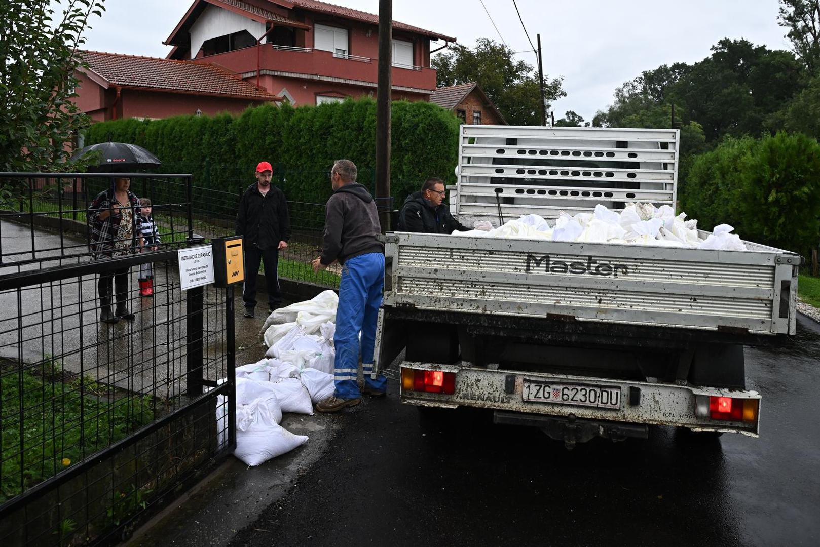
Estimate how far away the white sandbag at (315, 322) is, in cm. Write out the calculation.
Edges: (295, 319), (334, 322)
Physical size ≈ 38.5 cm
Apparent size = √((334 - 295)² + (322 - 319)²) = 39 px
Focal length ≈ 710 px
Depth = focal length · physical size / apparent size = 710 · 38.5 / 39 = 700.9 cm
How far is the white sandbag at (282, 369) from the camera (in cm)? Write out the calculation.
Edges: (269, 370), (300, 370)
Physical size ≈ 26.0 cm
Apparent size = 300 - 269 = 31 px
Depth = focal length · physical size / apparent size = 710 · 26.0 / 31 = 595.5 cm
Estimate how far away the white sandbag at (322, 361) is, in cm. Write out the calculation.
Edges: (325, 346), (325, 372)
Physical size ≈ 23.0 cm
Apparent size = 372 - 346 = 26 px
Depth = focal length · physical size / apparent size = 710 · 23.0 / 26 = 628.1 cm
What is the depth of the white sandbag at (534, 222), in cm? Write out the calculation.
Edges: (520, 217), (550, 230)
Physical size ≈ 25.4 cm
Apparent size = √((550 - 520)² + (230 - 217)²) = 33 px
Depth = focal length · physical size / apparent size = 710 · 25.4 / 33 = 546.5 cm
